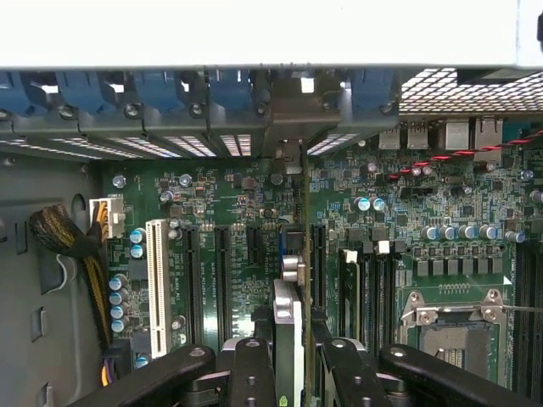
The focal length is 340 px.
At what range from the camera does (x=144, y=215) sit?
0.704 ft

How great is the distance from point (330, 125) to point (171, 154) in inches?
4.10

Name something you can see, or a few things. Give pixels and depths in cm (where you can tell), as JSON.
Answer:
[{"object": "CPU socket", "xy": [453, 326], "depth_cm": 22.7}, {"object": "blue latches", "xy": [228, 89], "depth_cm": 9.5}, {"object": "gpu", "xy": [304, 246]}]

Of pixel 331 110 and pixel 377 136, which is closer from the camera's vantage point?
pixel 331 110

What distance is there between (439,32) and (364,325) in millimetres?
197

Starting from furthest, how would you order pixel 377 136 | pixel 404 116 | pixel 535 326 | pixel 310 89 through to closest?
1. pixel 535 326
2. pixel 377 136
3. pixel 404 116
4. pixel 310 89

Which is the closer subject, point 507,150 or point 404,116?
point 404,116

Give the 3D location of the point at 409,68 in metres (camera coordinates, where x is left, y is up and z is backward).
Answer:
(-0.029, 0.029, -0.070)

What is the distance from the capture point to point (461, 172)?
0.736 feet

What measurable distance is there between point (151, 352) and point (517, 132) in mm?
279

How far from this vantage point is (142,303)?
217mm

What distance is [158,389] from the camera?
0.268 ft

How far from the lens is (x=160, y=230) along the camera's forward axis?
0.203 m

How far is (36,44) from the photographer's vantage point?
63 millimetres

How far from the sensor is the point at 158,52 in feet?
0.211

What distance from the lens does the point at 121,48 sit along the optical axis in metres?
0.064

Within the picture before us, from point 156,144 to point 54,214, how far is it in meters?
0.057

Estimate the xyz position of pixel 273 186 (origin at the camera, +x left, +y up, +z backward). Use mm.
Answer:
(-2, 14, -218)
